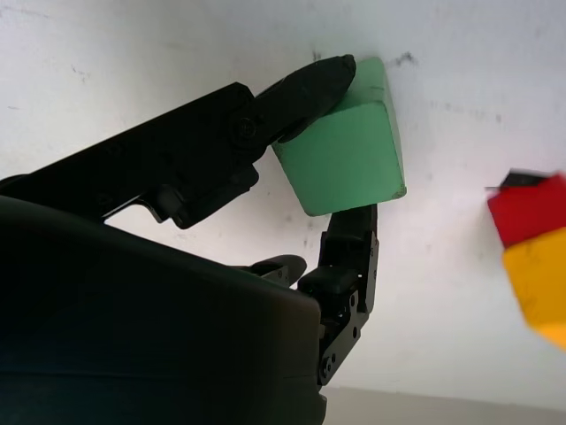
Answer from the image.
The actual distance between point x=392, y=379 and the red block at x=531, y=208 is close to 518 mm.
From point x=500, y=372 to point x=259, y=202 it is 509 mm.
Measured from the camera, the closer of point x=519, y=243 and point x=392, y=379 is point x=519, y=243.
A straight line from point x=445, y=166 to point x=38, y=86 would be 246 mm long.
The vector from point x=236, y=16 to point x=519, y=243 has a length of 200 mm.
The z-distance from the camera to the red block at x=531, y=208 is 209 mm.
In this image, the depth of point x=445, y=166 is roughly 215 mm.
Point x=38, y=86 is at a depth of 198 mm.
